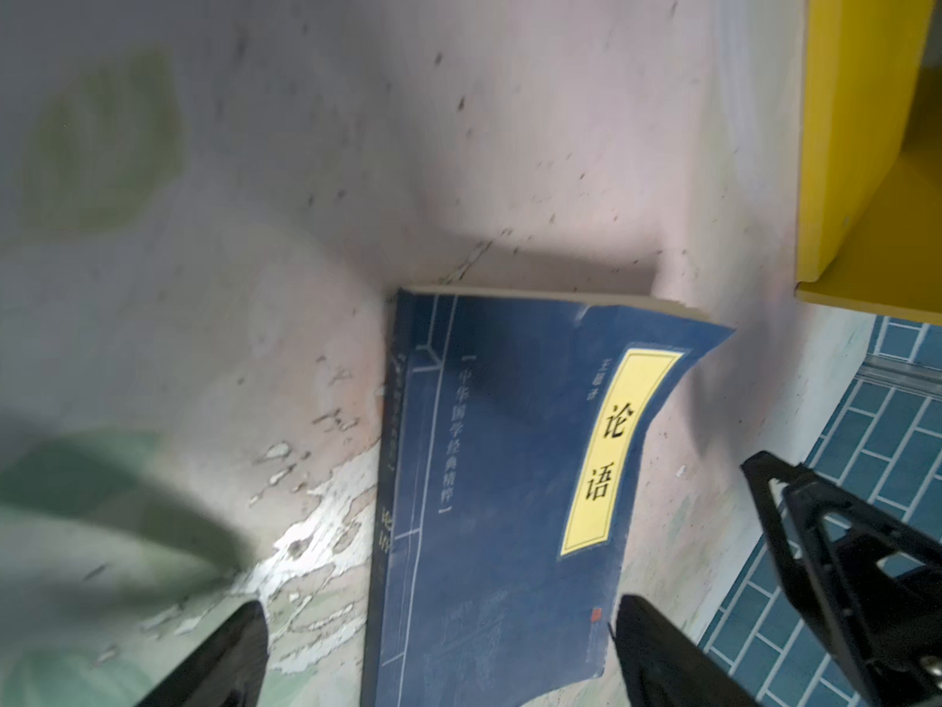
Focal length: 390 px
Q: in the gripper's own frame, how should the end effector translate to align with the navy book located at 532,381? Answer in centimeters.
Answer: 2.9 centimetres to the right, 3.4 centimetres up.
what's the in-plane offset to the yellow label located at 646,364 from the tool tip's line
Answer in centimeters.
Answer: 8.0 centimetres to the right, 2.7 centimetres up.
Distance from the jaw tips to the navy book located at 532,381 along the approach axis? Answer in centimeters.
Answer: Around 4.7 centimetres.
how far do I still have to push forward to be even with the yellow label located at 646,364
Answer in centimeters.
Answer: Around 7.5 centimetres.
